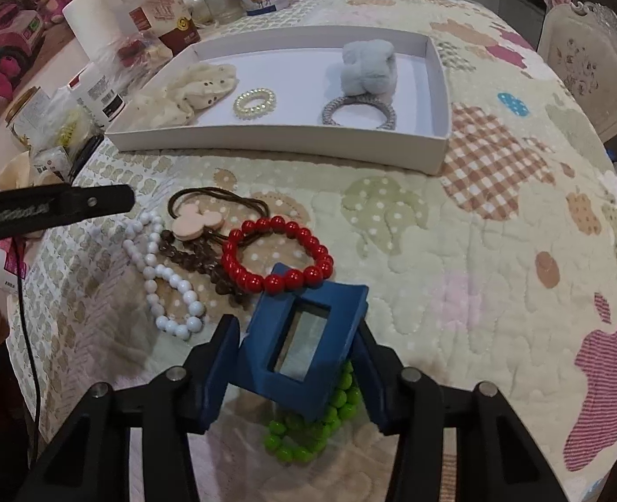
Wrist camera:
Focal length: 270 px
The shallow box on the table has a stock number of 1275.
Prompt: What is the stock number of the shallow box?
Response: 1275

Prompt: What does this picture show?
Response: A black gripper holds an object over a patterned, quilted cloth where beaded bracelets lie near a shallow box of hair accessories.

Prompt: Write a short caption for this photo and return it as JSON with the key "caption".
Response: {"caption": "A gripper above a quilted cloth scattered with beaded bracelets and hair accessories"}

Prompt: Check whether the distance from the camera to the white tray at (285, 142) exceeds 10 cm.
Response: Yes

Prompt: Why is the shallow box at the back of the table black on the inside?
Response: It isn't black; it's white inside.

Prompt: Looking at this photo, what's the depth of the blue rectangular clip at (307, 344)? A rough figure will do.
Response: 12 cm

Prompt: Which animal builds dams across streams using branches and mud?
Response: The beaver

